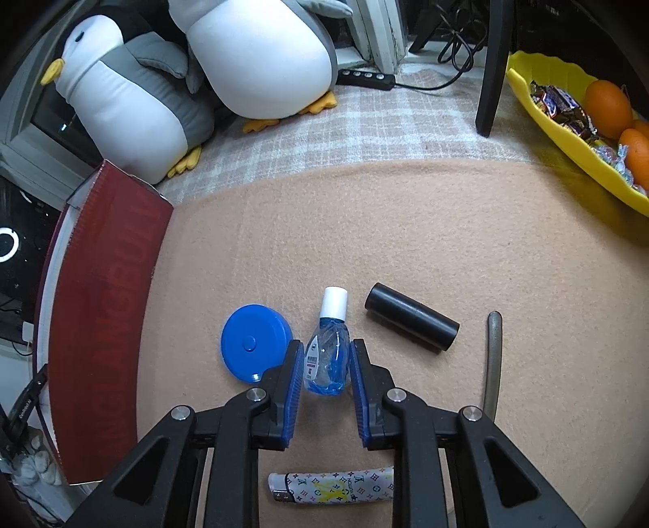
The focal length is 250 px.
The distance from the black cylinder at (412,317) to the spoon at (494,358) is 2.2 in.
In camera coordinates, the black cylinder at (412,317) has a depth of 4.8 in.
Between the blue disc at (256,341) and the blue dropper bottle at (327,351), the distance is 2.0 in.
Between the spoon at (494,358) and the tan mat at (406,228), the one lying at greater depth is the tan mat.
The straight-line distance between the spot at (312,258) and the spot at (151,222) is 7.0 in.
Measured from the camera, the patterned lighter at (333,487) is 4.3 in away.
